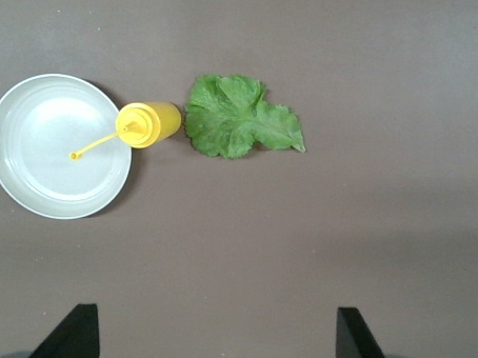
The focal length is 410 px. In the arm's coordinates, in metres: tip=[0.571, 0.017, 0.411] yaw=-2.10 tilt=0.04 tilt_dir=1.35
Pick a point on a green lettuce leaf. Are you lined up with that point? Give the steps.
Green lettuce leaf: at (230, 116)
Where the gripper would land: (248, 173)
Error right in the picture ≈ -0.023 m
Error up in the picture ≈ 0.079 m
Picture right, in the arm's axes = (cos(yaw), sin(yaw)) = (cos(-2.10), sin(-2.10)) = (-0.505, -0.863)
Picture up, in the arm's axes = (-sin(yaw), cos(yaw)) = (0.863, -0.505)
Move = error right * picture right + error up * picture up = -0.023 * (-0.505, -0.863) + 0.079 * (0.863, -0.505) = (0.080, -0.020) m
Target = tip + move = (0.571, 0.017) + (0.080, -0.020) = (0.651, -0.003) m
Length of the move = sqrt(0.080^2 + (-0.020)^2) = 0.082 m
Lined up (within 0.02 m)? 0.082 >= 0.02, so no
